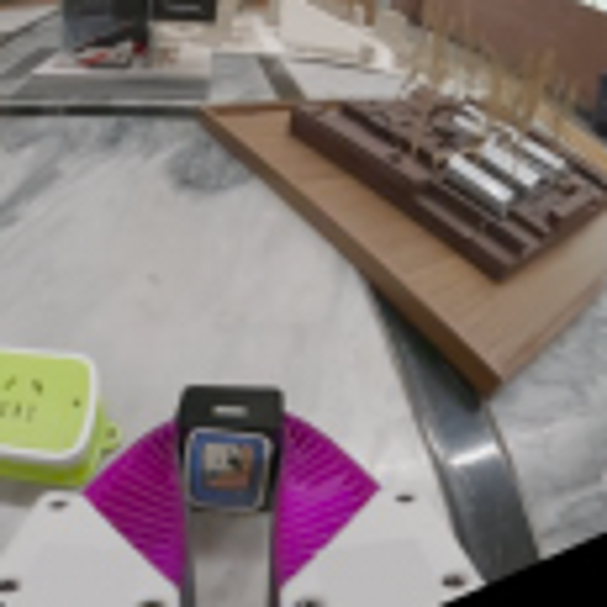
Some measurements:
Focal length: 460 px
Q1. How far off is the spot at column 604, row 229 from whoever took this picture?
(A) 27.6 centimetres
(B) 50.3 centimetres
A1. (B)

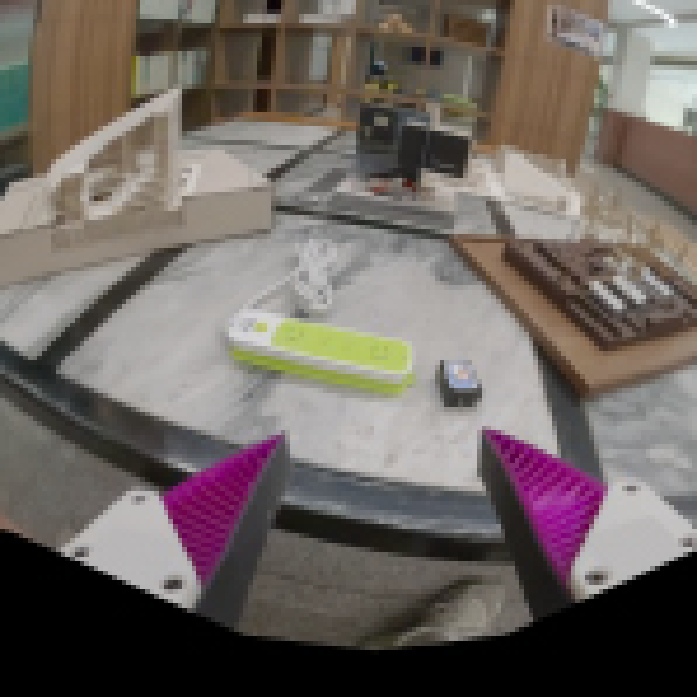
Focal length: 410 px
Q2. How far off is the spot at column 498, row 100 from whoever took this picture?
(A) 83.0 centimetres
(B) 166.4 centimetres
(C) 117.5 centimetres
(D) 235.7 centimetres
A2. (D)

